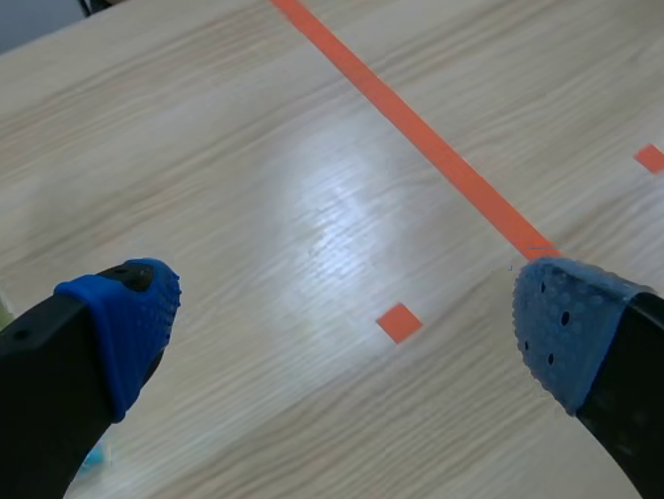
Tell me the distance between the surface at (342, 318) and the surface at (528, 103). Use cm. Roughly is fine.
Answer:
21cm
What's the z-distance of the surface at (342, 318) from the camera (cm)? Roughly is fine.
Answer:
31cm
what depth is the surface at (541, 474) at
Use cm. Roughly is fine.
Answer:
27cm
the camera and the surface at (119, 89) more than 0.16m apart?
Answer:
yep
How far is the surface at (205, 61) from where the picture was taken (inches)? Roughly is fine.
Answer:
16in
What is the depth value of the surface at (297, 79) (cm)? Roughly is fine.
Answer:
40cm
